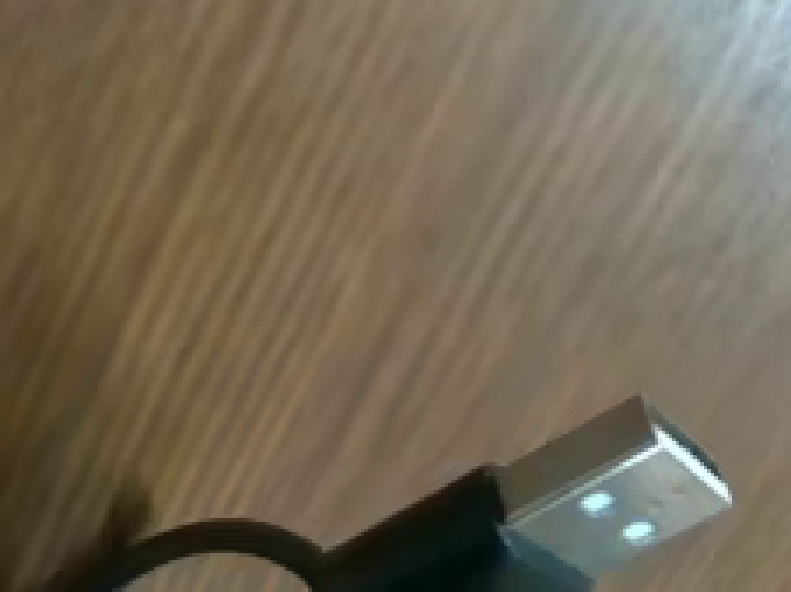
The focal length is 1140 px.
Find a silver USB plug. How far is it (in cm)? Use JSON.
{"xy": [617, 485], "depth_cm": 8.3}
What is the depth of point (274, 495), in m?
0.132
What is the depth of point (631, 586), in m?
0.146
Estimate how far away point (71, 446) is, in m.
0.125
